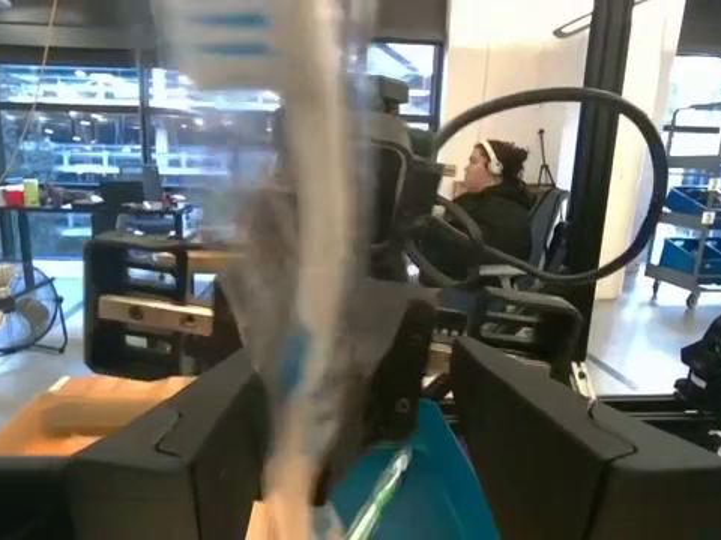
How far off is pixel x=386, y=24 from whoever took this picture? Measure in centimetres. Reply in plain English. Somewhere near 446.0cm.
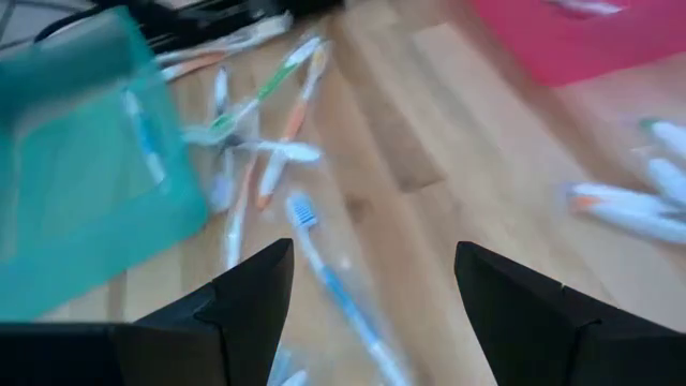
How far off is pixel x=310, y=268 from whoever took this picture? Measure in centimetres. Reply in plain English. Somewhere near 24.5cm.
